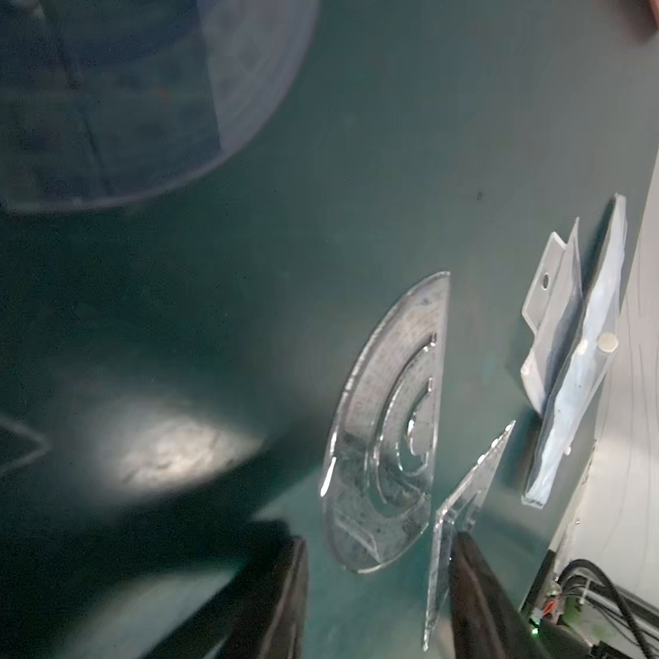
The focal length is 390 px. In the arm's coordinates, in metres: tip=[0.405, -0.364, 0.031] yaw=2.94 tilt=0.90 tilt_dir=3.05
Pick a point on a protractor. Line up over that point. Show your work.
Protractor: pixel (387, 437)
Where the gripper would land: (329, 527)
Gap right in the image ≈ 0.025 m
Gap up in the image ≈ 0.014 m
Image right, in the arm's axes = (cos(yaw), sin(yaw)) = (cos(2.94), sin(2.94)) = (-0.980, 0.200)
Image up, in the arm's axes = (-sin(yaw), cos(yaw)) = (-0.200, -0.980)
Move = gap right × image right + gap up × image up = 0.025 × (-0.980, 0.200) + 0.014 × (-0.200, -0.980) = (-0.027, -0.009) m
New position = tip + move = (0.405, -0.364) + (-0.027, -0.009) = (0.378, -0.373) m
Distance to move = √((-0.027)² + (-0.009)²) = 0.028 m
Lined up before moving (within 0.02 m)? 0.028 ≥ 0.02, so no
